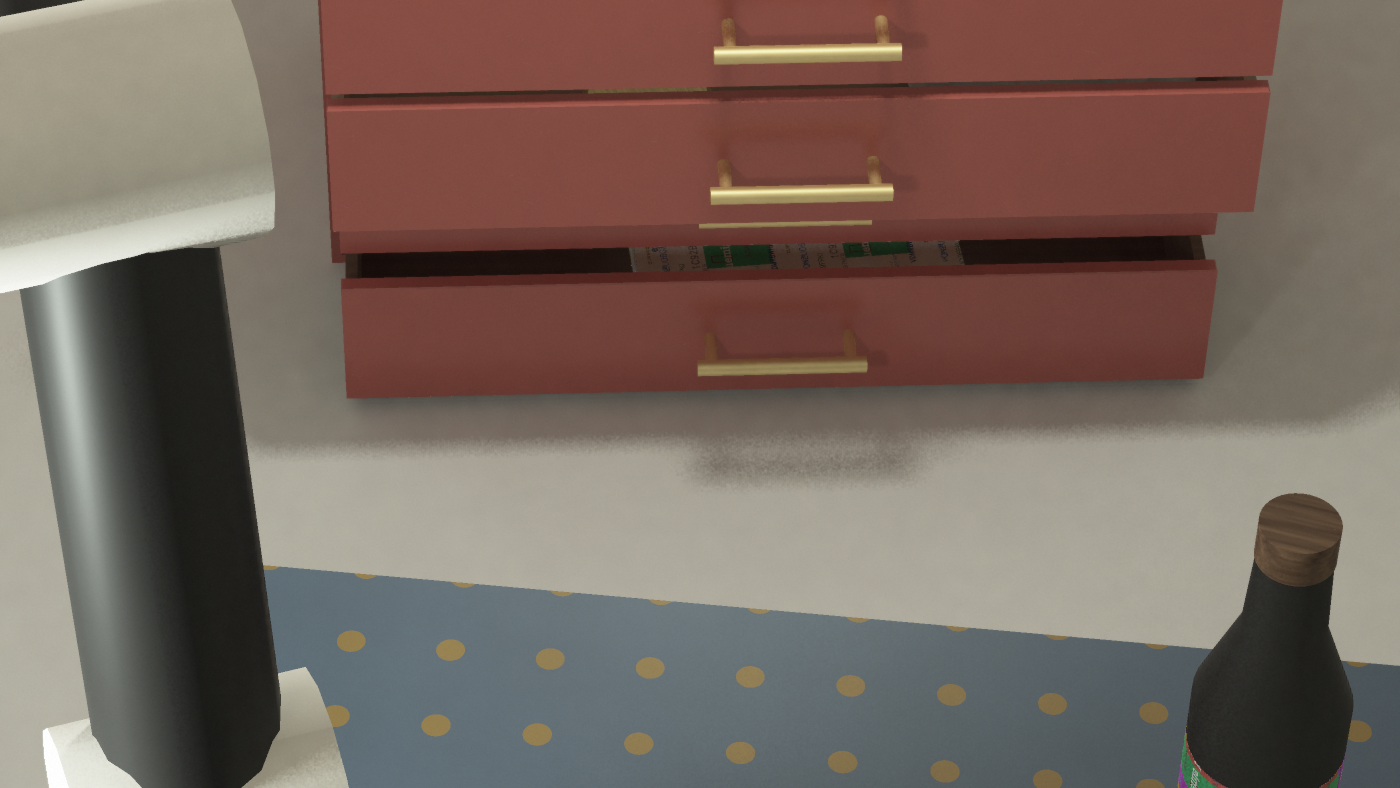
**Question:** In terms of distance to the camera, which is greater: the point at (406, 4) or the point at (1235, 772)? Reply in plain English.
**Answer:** the point at (406, 4)

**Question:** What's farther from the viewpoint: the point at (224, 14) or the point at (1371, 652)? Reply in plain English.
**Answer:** The point at (1371, 652), I'd say.

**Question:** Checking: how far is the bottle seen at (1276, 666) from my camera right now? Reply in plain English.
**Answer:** It's about 1.63 metres away.

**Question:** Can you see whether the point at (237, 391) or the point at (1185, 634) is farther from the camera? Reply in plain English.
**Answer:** The point at (1185, 634) is farther.

